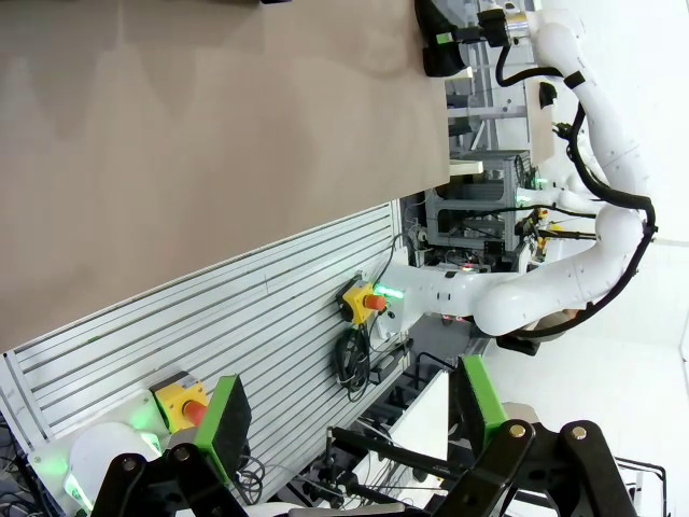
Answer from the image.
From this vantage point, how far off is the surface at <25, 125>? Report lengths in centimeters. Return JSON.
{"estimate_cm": 26.7}

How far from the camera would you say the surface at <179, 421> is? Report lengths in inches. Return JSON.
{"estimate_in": 21.5}

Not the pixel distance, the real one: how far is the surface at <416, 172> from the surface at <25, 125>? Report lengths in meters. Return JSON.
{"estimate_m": 0.797}

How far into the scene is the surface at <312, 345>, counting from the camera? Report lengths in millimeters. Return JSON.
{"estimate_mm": 883}

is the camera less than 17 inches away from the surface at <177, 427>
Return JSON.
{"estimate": false}

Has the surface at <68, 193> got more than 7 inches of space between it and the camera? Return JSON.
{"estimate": true}

